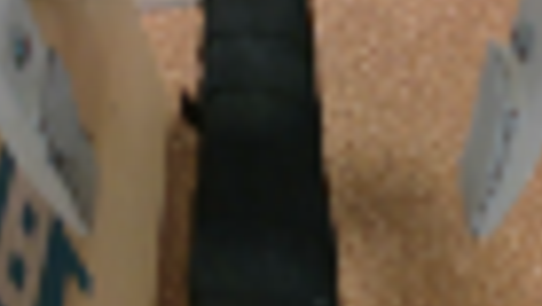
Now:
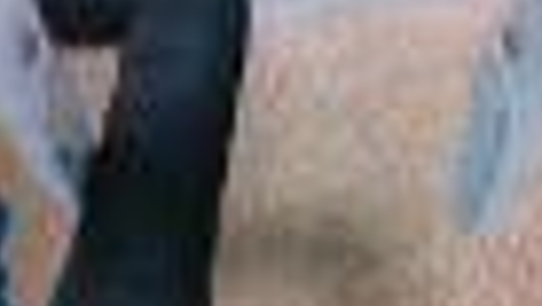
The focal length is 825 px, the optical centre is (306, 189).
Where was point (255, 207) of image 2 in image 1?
out of view
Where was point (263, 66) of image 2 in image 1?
out of view
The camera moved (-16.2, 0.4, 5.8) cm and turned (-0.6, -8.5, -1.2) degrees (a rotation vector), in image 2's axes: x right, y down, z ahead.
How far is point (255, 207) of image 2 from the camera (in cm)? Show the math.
In image 1: out of view, so can't triangulate
Estimated depth ≈ 36.8 cm
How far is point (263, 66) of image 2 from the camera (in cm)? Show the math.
In image 1: out of view, so can't triangulate
Estimated depth ≈ 42.4 cm
